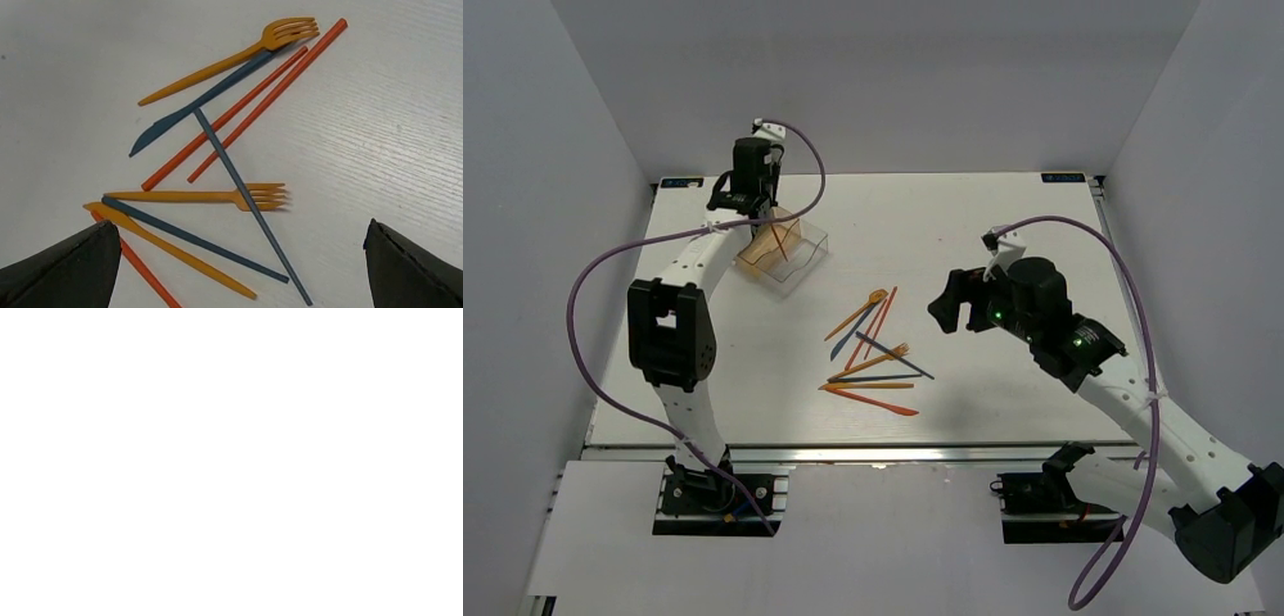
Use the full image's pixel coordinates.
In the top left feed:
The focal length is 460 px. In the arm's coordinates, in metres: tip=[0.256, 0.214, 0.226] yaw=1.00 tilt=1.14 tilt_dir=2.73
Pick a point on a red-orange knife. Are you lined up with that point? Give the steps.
Red-orange knife: pixel (173, 304)
Spot straight below the gripper: (345, 264)
Error right in the picture ≈ -0.144 m
Error up in the picture ≈ -0.032 m
Picture right, in the arm's axes = (cos(yaw), sin(yaw)) = (cos(1.00), sin(1.00)) = (0.540, 0.841)
Picture up, in the arm's axes = (-sin(yaw), cos(yaw)) = (-0.841, 0.540)
Move = error right × picture right + error up × picture up = -0.144 × (0.540, 0.841) + (-0.032) × (-0.841, 0.540) = (-0.051, -0.138) m
Target = tip + move = (0.256, 0.214) + (-0.051, -0.138) = (0.205, 0.076) m
Length of the move = √((-0.051)² + (-0.138)²) = 0.147 m
Lined up (within 0.02 m)? 0.147 ≥ 0.02, so no
